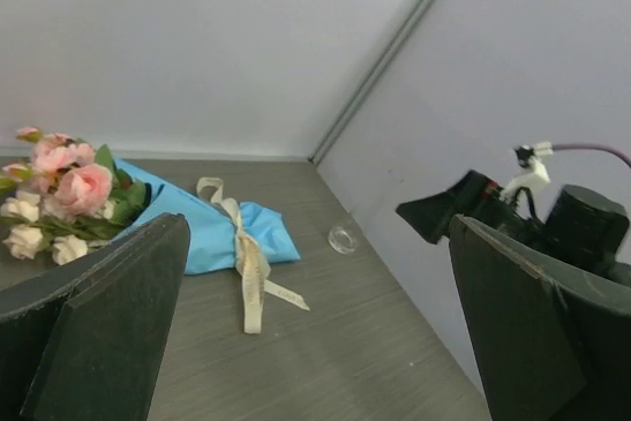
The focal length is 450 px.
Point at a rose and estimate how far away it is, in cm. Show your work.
Position in the image: (84, 187)
Endpoints: (82, 213), (85, 166)
Span in pixels = sqrt((85 - 82)^2 + (213 - 166)^2) = 47 px
Real span: about 6.5 cm
Depth = focal length * real span / span in pixels = 450 * 6.5 / 47 = 62.2 cm
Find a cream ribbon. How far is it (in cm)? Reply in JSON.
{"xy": [253, 265], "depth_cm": 75.3}
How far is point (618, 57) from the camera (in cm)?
76.6
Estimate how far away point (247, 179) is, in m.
0.99
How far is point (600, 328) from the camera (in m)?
0.07
